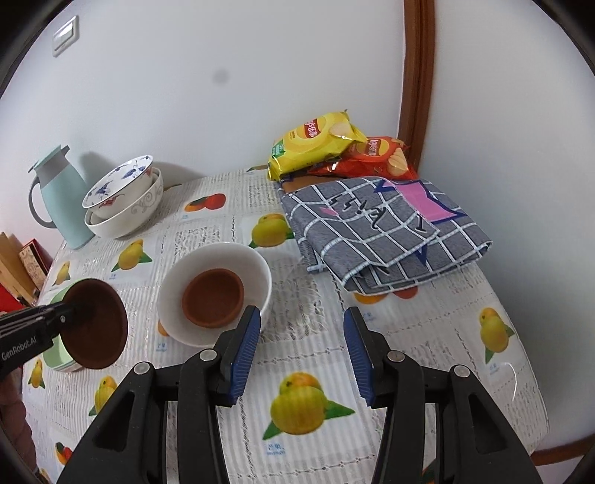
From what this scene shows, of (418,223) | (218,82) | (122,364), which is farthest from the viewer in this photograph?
(218,82)

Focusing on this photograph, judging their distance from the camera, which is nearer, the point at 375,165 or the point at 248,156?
the point at 375,165

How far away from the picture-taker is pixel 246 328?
91 millimetres

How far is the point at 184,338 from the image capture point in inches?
6.90

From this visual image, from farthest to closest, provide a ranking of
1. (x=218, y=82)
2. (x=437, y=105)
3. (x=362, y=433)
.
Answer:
(x=437, y=105) > (x=218, y=82) > (x=362, y=433)

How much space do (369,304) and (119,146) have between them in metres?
0.60

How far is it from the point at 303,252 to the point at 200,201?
25.6 cm

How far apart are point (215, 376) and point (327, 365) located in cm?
17.1

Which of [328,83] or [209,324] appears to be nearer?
[209,324]

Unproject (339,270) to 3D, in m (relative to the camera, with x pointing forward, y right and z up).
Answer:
(0.216, 0.036, -0.016)

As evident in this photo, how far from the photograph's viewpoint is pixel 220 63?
0.32 metres

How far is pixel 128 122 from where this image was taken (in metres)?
0.33

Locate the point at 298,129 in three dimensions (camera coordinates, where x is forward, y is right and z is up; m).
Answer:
(0.390, -0.006, 0.236)

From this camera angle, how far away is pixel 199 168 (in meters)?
0.47

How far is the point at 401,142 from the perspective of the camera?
37.8 cm

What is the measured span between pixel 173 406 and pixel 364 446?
19.0cm

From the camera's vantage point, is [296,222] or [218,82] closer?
[296,222]

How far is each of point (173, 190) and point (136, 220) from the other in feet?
0.50

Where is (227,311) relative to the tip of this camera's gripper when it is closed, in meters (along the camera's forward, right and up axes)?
(0.078, -0.073, -0.019)

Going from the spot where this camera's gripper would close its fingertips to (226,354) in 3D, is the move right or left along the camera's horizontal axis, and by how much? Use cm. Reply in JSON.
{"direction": "left", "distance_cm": 2.8}

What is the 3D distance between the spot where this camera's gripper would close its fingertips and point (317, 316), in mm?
122

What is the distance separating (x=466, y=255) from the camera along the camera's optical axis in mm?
246

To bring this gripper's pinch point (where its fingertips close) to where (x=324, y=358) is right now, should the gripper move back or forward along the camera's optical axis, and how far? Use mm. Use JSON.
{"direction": "forward", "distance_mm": 85}

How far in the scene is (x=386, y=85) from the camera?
1.362 feet

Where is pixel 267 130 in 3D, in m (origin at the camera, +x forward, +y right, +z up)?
(0.454, -0.076, 0.274)

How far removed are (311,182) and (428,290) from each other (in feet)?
0.90

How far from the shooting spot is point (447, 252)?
0.26 meters
